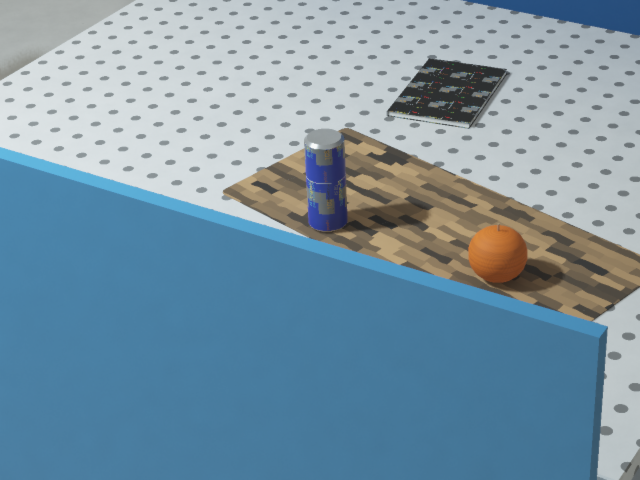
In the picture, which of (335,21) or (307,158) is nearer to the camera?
(307,158)

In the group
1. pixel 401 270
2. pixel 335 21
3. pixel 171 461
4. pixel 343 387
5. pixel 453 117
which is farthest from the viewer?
pixel 335 21

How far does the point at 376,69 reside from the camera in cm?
243.6

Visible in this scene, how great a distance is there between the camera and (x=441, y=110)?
90.00 inches

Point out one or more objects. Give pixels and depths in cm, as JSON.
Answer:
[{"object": "book", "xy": [447, 93], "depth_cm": 233.3}]

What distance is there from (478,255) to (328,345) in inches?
15.05

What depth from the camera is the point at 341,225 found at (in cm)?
201.9

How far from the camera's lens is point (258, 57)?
2.493 meters

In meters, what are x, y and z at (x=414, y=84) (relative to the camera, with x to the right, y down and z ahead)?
(0.148, -0.244, 2.364)

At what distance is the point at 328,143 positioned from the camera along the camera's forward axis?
1952 millimetres

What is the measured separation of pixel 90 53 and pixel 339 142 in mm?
734

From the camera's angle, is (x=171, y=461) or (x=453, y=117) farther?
(x=453, y=117)

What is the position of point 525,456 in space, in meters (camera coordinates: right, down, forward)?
(0.201, 0.212, 1.477)

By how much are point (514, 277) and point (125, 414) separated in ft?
1.674

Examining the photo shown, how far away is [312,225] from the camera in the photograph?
6.634ft

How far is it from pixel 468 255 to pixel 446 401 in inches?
16.74

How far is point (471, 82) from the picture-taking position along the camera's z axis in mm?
2361

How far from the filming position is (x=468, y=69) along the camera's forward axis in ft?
7.873
